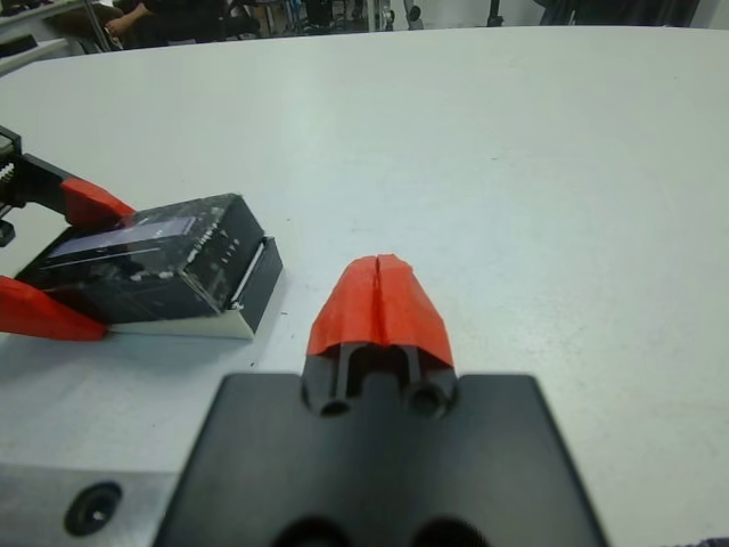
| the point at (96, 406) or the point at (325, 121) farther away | the point at (325, 121) |
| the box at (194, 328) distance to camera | 148 mm |
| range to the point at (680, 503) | 98 mm |
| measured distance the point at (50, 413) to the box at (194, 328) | 62 mm |
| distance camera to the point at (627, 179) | 210 mm |
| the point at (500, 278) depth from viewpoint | 163 mm |
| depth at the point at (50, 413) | 132 mm |
